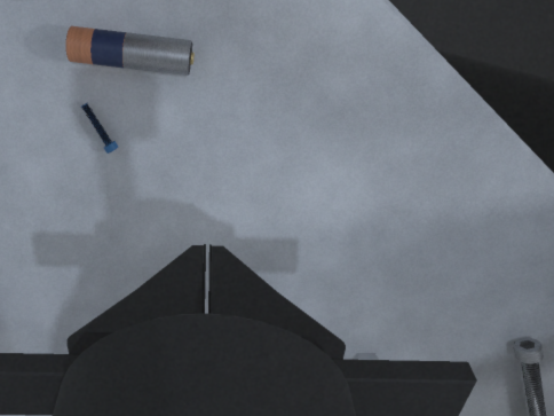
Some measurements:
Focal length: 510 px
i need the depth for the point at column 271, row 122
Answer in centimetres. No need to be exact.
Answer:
Looks like 23 centimetres.
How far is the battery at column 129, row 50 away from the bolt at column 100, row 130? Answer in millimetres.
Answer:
Around 40 millimetres.
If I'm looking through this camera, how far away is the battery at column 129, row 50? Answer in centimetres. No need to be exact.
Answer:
I'd say 20 centimetres.
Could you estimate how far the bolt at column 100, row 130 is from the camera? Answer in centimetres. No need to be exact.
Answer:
Estimated at 22 centimetres.
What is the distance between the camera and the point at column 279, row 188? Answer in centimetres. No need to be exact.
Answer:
About 24 centimetres from the camera.
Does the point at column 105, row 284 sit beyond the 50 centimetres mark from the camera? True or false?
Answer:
False
